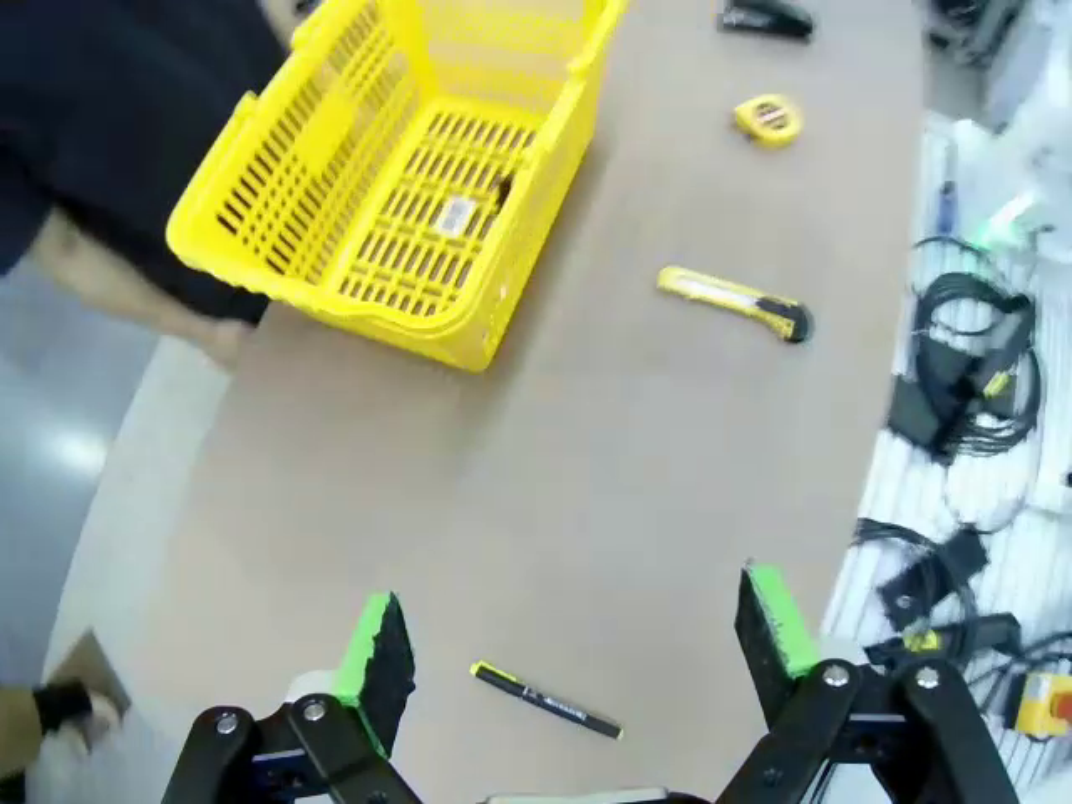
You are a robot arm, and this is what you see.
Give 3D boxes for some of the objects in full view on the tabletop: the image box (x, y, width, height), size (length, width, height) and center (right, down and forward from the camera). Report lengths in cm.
1. yellow tape measure: [734, 94, 68, 55], [6.9, 6.2, 2.4], [24.3, -28.8, 55.6] cm

